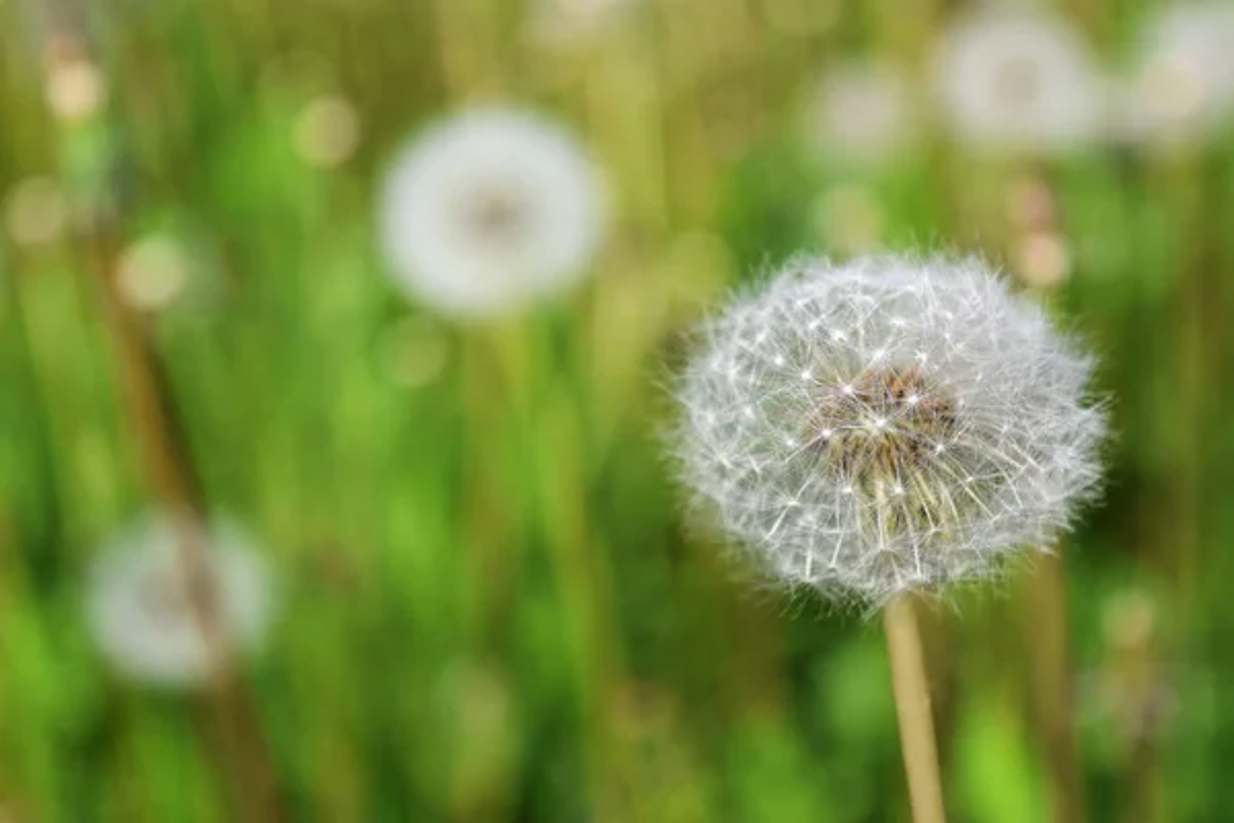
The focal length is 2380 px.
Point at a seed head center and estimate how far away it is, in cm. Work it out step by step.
Location: (883, 428)
Edge pixels: (817, 447), (955, 404)
Size in pixels = √((955 - 817)² + (447 - 404)²) = 145 px
Physical size ≈ 1.5 cm
Distance from the camera = focal length × physical size / size in pixels = 2380 × 1.5 / 145 = 24.6 cm
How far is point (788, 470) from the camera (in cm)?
25.4
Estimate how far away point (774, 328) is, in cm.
26.1
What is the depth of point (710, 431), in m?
0.267
